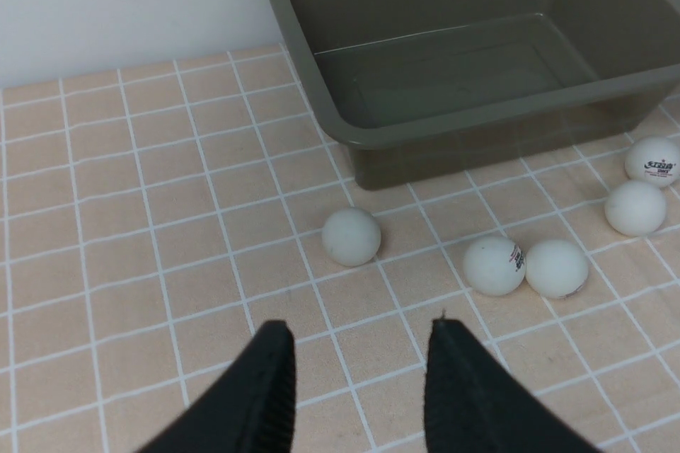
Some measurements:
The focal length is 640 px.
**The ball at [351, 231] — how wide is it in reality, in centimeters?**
Best guess: 3.9 cm.

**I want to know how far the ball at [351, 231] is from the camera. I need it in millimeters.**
Close to 417 mm.

